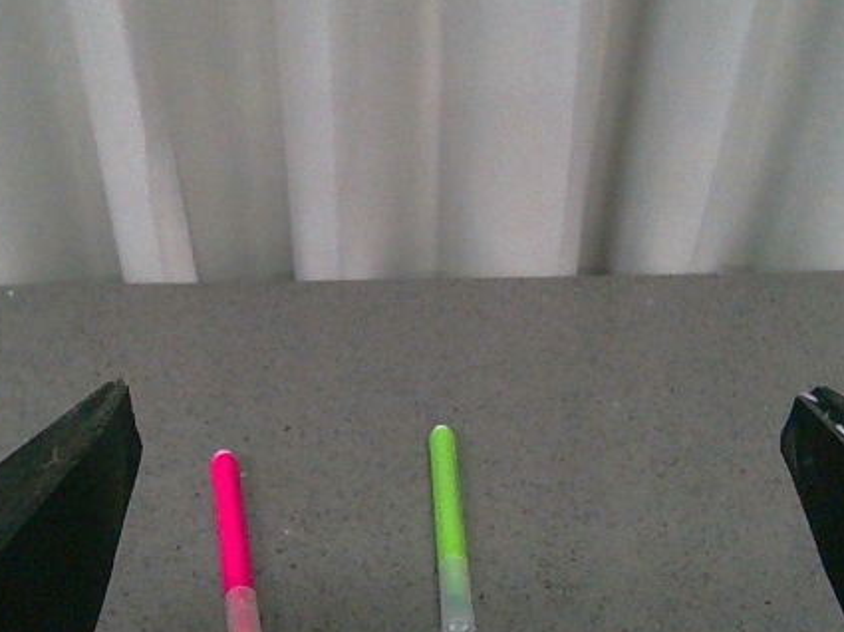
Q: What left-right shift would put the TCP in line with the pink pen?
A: left by 9.9 centimeters
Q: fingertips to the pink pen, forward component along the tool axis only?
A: roughly 24.8 centimeters
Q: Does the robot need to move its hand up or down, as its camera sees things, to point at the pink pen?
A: down
